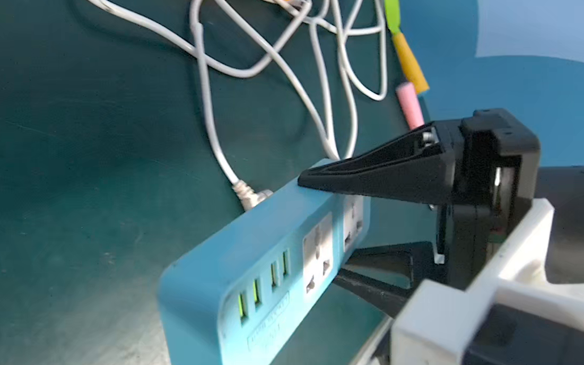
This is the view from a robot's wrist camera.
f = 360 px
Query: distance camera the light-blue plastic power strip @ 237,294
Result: 127 mm
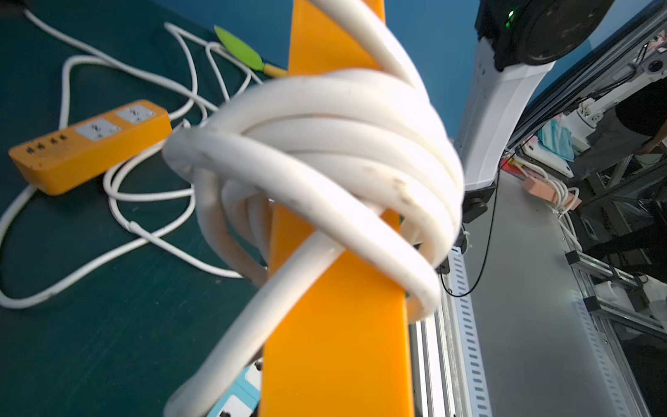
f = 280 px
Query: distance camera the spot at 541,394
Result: 454 mm
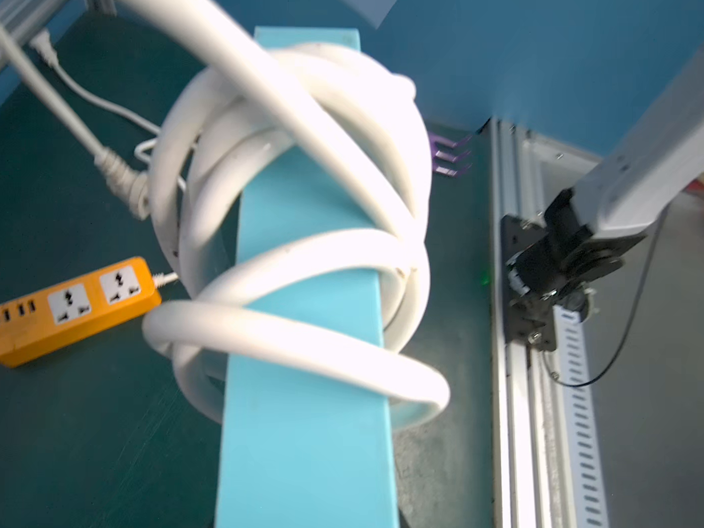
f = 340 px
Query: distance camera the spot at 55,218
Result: 350 mm
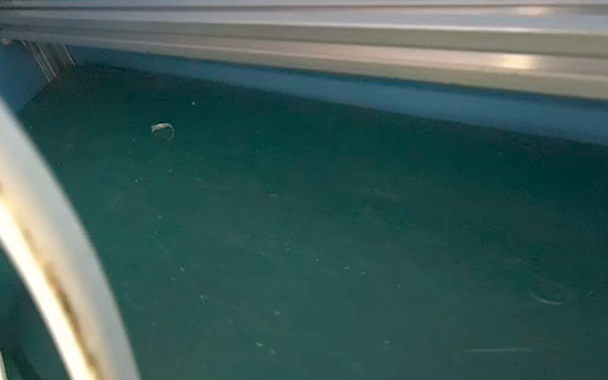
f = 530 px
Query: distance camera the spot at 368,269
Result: 318 mm
